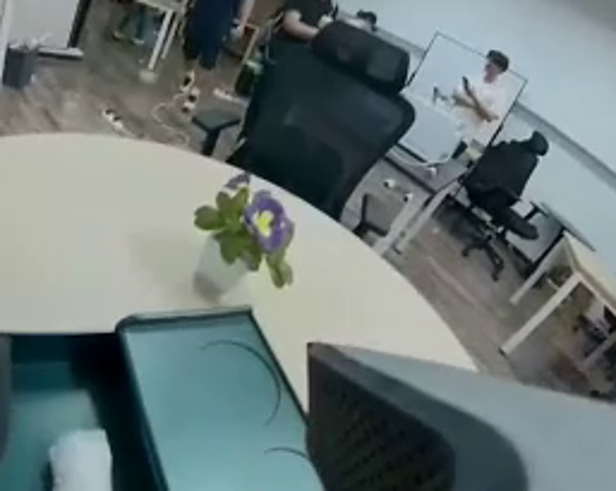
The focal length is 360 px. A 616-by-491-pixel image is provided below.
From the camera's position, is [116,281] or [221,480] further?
[116,281]

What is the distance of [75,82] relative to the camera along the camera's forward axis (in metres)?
2.313

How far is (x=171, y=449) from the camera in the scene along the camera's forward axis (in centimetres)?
23.8

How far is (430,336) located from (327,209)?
737 mm

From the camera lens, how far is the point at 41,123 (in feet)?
5.558

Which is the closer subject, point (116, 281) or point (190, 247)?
point (116, 281)

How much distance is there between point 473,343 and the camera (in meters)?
2.511

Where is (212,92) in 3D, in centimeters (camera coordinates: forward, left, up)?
(383.3, 101.9, 176.5)

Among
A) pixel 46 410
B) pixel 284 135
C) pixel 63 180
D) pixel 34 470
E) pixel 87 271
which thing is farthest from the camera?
pixel 284 135

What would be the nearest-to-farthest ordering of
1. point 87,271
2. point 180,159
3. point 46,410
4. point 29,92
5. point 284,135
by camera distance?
1. point 46,410
2. point 87,271
3. point 180,159
4. point 284,135
5. point 29,92

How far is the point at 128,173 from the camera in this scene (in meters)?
0.556

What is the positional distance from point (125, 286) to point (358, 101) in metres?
1.110

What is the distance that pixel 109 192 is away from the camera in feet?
1.609

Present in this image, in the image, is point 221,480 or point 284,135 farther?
point 284,135

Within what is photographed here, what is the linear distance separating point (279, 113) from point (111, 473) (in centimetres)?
122.7

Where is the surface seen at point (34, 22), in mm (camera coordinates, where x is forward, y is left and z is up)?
(2072, 2214, 1917)

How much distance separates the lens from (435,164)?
6.210ft

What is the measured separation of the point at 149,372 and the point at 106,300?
145mm

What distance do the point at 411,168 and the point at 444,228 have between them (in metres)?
2.482

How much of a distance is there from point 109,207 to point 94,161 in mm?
123

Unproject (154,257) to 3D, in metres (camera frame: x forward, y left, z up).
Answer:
(0.457, 0.200, -0.021)

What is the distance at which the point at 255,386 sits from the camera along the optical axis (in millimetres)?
320

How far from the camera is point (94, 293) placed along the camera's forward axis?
360mm
